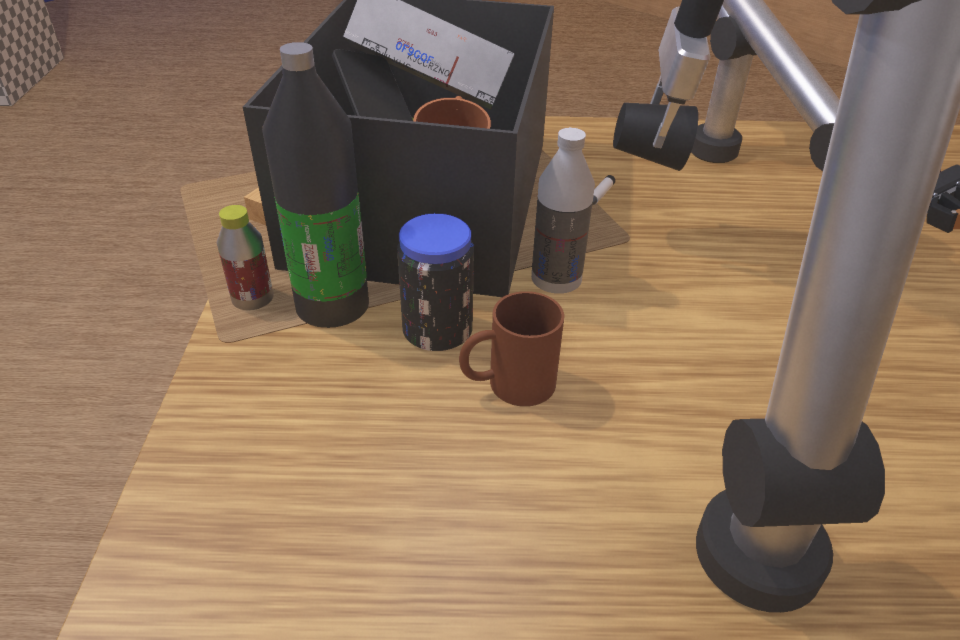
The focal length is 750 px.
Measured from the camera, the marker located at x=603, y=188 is 109.4 cm away.
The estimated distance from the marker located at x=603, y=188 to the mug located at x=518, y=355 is 44.1 cm.
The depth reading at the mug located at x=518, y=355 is 74.3 cm.
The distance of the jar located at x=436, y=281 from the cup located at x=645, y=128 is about 33.6 cm.
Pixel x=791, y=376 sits 52.4 cm from the camera.
